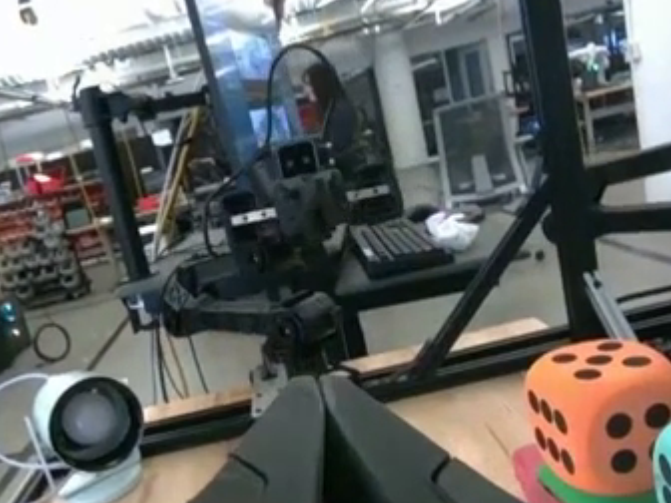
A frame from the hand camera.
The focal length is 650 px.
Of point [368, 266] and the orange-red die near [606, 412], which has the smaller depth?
the orange-red die near [606, 412]
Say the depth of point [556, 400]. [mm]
It's 443 mm away.
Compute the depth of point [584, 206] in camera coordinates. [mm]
It's roughly 836 mm from the lens.
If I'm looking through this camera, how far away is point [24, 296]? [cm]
Maybe 527.0 cm.
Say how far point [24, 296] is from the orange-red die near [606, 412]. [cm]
Straight line: 562.2 cm.
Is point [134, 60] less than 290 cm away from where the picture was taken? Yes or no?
No
